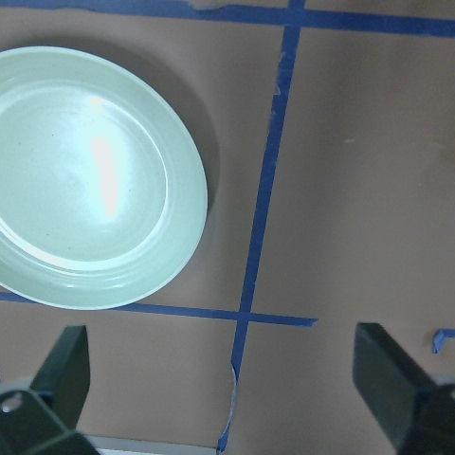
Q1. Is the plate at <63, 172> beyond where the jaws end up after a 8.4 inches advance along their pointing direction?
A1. No

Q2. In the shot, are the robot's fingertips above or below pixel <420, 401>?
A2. The robot's fingertips appear above pixel <420, 401> in the shot.

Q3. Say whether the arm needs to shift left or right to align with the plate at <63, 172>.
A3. That's left.

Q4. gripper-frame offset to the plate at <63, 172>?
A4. Move 4.1 inches left, 1.7 inches up and 6.6 inches forward.

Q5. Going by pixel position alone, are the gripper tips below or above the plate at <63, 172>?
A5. The gripper tips appear below the plate at <63, 172> in the camera image.

